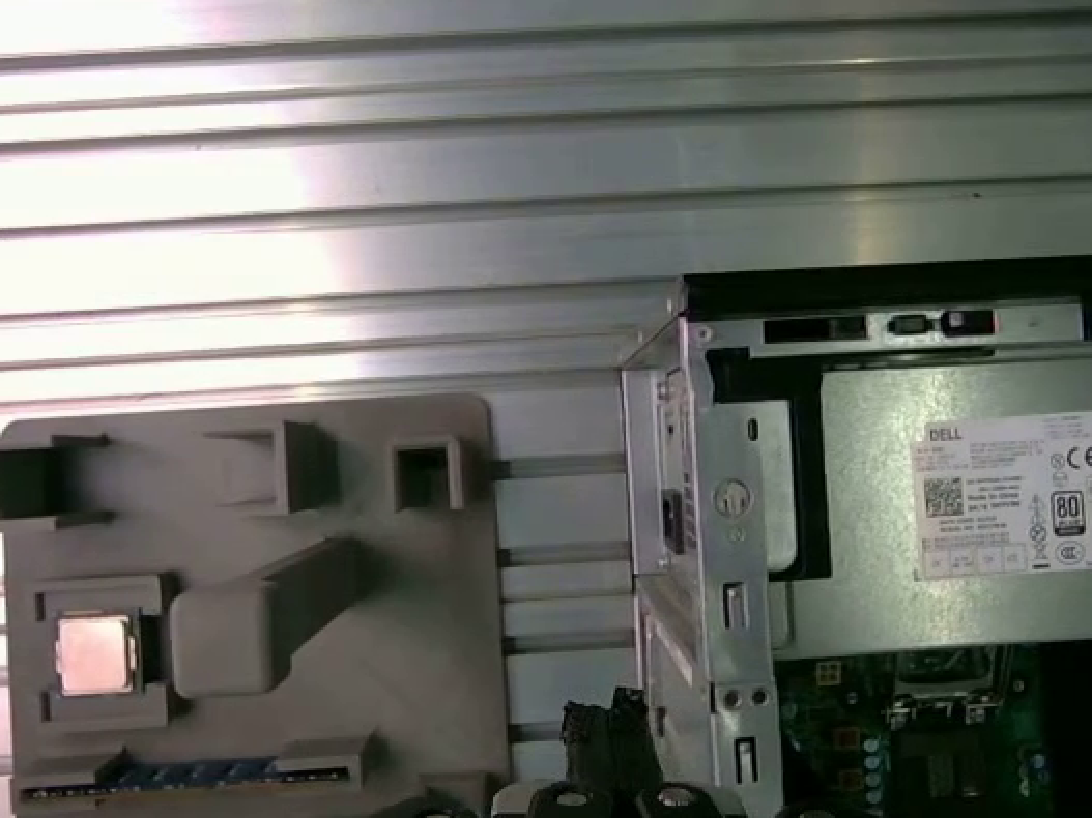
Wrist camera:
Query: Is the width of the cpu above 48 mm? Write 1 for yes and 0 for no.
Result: 0
